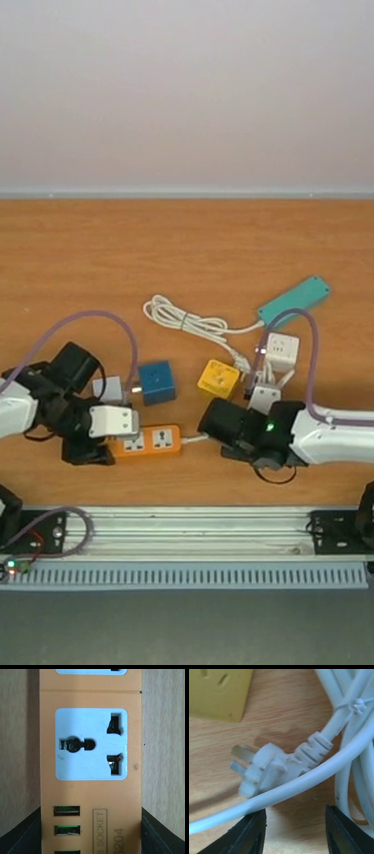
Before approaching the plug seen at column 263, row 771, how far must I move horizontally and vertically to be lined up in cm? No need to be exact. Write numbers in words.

two centimetres left; three centimetres up

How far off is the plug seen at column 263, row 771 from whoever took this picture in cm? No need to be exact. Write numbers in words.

eight centimetres

